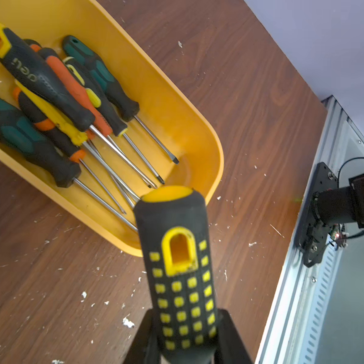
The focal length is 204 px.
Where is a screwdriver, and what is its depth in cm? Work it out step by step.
Position in the image: (179, 277)
Endpoints: (148, 281), (212, 271)
Span in pixels = √((212 - 148)² + (281 - 271)²) = 65 px
True span ≈ 2.1 cm
Depth = focal length × true span / span in pixels = 204 × 2.1 / 65 = 6.6 cm
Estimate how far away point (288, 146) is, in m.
0.416
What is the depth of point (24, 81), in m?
0.167
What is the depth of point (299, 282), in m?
0.360
